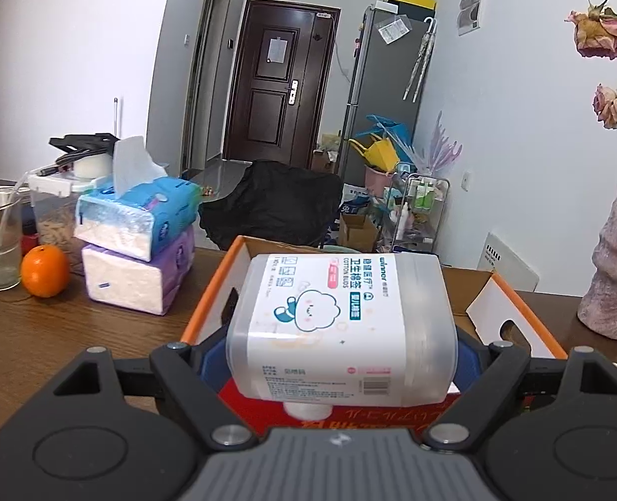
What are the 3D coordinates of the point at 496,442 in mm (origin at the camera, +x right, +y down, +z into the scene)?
(32, 34, 53)

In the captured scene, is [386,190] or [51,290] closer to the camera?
[51,290]

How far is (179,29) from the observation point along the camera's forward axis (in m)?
2.409

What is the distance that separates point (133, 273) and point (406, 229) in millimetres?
1814

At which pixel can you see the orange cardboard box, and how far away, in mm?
[518, 306], 371 mm

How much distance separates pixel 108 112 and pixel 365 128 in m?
1.978

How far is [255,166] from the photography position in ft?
5.629

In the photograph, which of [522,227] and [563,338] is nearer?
[563,338]

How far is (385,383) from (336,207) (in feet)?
4.923

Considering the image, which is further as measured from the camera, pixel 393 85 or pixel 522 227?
pixel 393 85

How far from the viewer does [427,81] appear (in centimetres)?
255.9

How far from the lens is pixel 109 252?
353 mm

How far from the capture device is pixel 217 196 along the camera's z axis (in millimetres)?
3147

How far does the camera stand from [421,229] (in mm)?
2001

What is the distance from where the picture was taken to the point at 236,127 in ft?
14.582

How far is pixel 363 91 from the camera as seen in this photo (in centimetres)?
271.2

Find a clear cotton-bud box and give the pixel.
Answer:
[341,326]

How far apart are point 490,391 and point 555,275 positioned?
44.78 inches

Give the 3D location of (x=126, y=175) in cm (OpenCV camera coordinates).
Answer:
(-19.3, -7.6, 35.4)
